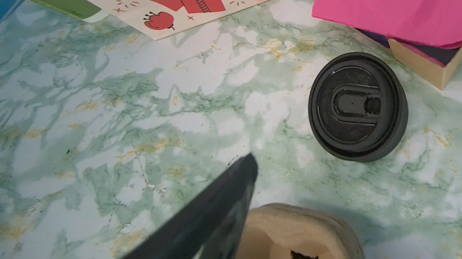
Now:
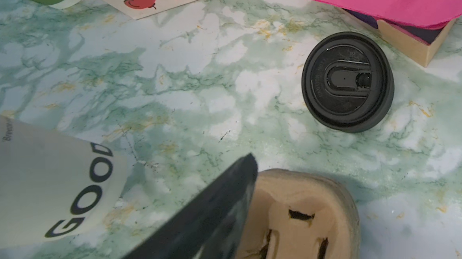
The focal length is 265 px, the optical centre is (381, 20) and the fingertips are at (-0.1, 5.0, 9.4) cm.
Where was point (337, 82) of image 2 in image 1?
[344, 107]
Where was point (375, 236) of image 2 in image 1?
out of view
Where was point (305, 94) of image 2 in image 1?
[311, 120]
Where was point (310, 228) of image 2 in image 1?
out of view
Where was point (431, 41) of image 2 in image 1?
[447, 62]
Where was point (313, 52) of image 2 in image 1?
[320, 74]
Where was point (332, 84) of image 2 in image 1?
[339, 110]
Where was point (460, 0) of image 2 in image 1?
out of view
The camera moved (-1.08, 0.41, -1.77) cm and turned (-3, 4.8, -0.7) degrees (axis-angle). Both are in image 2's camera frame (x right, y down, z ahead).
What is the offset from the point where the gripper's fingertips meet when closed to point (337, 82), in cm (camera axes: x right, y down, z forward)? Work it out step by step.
Match in image 1: (344, 107)
Lens distortion: small
Without the rotation = (344, 107) rotated by (3, -4.8, 0.7) degrees = (321, 92)
Disparity in x = 321 − 337 = -16 px
Pixels from centre = 321 − 381 = -60 px
Depth = (focal length × move right − pixels from centre × move ahead) / disparity = (265 × (-1.08) − (-60) × (-1.77)) / (-16) = (-286.2 − 106.2) / (-16) = -392.4 / (-16) = 24.5 cm
Right of the camera ≈ -4.1 cm
Down from the camera ≈ 5.4 cm
From the fingertips = (right, down, depth) − fingertips = (-4.1, 5.4, 24.5) − (-0.1, 5.0, 9.4) = (-4.0, 0.4, 15.1) cm
Is that point where the fingertips would close? no
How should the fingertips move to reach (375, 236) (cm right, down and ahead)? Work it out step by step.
Match in image 1: out of view, so can't triangulate
Depth ≈ 23.5 cm
Right of the camera ≈ -0.6 cm
Down from the camera ≈ 18.1 cm
From the fingertips = (right, down, depth) − fingertips = (-0.6, 18.1, 23.5) − (-0.1, 5.0, 9.4) = (-0.5, 13.1, 14.1) cm
Is that point where the fingertips would close? no
